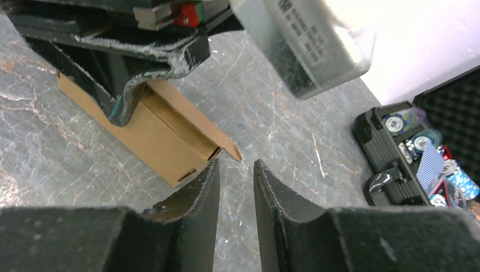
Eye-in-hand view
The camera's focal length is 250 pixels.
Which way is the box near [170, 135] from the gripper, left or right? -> left
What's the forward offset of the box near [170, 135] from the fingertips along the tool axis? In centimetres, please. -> 2
